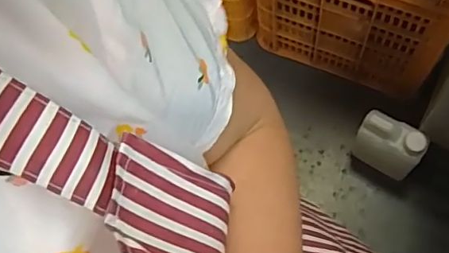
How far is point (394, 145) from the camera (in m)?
1.04
